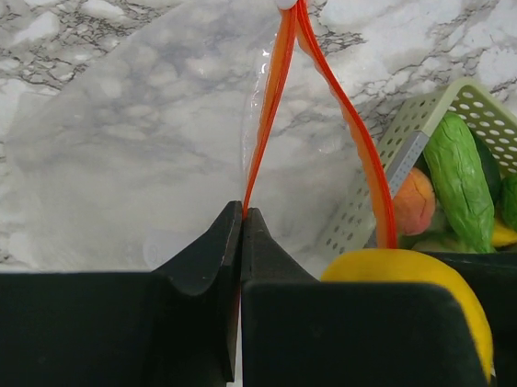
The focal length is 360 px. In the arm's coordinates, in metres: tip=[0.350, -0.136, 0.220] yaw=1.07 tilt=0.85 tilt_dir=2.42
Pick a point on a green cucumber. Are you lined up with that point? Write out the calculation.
Green cucumber: at (457, 176)
Where the gripper would land if lowered straight down: (199, 180)
Gap right in the picture ≈ 0.218 m
Gap up in the picture ≈ 0.005 m
Picture right, in the arm's axes = (cos(yaw), sin(yaw)) = (cos(1.07), sin(1.07)) = (0.480, 0.877)
Picture up, in the arm's axes = (-sin(yaw), cos(yaw)) = (-0.877, 0.480)
Move = gap right × picture right + gap up × picture up = 0.218 × (0.480, 0.877) + 0.005 × (-0.877, 0.480) = (0.100, 0.194) m
New position = tip + move = (0.350, -0.136) + (0.100, 0.194) = (0.450, 0.058) m
Length of the move = √(0.100² + 0.194²) = 0.218 m
Lined up (within 0.02 m)? 0.218 ≥ 0.02, so no
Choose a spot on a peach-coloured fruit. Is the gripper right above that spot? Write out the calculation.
Peach-coloured fruit: at (413, 205)
Where the gripper would land if lowered straight down: (199, 180)
Gap right in the picture ≈ 0.187 m
Gap up in the picture ≈ -0.022 m
Picture right, in the arm's axes = (cos(yaw), sin(yaw)) = (cos(1.07), sin(1.07)) = (0.480, 0.877)
Picture up, in the arm's axes = (-sin(yaw), cos(yaw)) = (-0.877, 0.480)
Move = gap right × picture right + gap up × picture up = 0.187 × (0.480, 0.877) + (-0.022) × (-0.877, 0.480) = (0.109, 0.153) m
New position = tip + move = (0.350, -0.136) + (0.109, 0.153) = (0.459, 0.017) m
Length of the move = √(0.109² + 0.153²) = 0.188 m
Lined up (within 0.02 m)? 0.188 ≥ 0.02, so no
